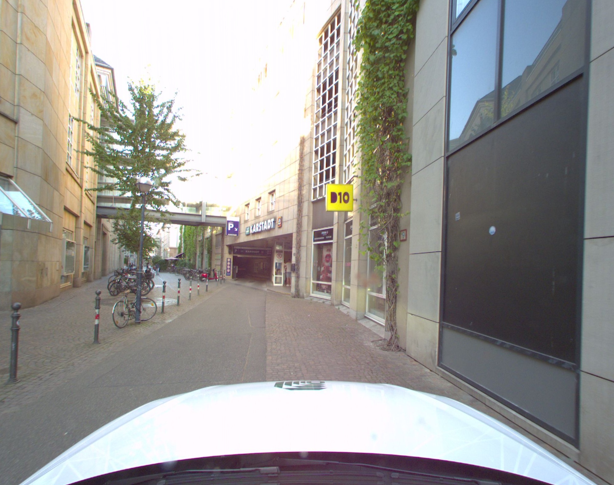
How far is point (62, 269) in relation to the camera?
13.4m

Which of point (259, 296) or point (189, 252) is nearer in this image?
point (259, 296)

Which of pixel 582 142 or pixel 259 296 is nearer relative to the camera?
pixel 582 142

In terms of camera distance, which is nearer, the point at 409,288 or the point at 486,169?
the point at 486,169

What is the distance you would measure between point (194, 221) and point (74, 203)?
386 inches

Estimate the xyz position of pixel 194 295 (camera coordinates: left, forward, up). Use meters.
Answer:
(5.83, 15.63, -2.70)

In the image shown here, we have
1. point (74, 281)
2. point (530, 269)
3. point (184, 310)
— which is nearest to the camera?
point (530, 269)

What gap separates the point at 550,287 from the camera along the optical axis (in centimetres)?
278

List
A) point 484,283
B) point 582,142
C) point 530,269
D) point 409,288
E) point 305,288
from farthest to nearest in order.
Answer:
point 305,288 > point 409,288 > point 484,283 > point 530,269 > point 582,142

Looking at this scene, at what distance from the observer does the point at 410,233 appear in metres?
5.48

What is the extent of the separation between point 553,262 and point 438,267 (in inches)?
71.7

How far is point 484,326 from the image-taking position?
359cm

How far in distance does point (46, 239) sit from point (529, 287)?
1372 centimetres

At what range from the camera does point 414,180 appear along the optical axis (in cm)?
545

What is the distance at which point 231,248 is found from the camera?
28348mm

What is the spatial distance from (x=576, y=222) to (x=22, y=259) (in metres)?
12.6

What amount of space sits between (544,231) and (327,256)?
1128 cm

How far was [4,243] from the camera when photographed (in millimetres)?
8671

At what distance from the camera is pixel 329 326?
769 cm

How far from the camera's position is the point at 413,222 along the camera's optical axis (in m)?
5.41

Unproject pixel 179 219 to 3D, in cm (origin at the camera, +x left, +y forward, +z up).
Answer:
(1018, 2441, 178)

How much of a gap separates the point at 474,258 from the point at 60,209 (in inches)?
589

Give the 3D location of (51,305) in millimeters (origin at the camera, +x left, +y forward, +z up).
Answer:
(8676, 10028, -2105)
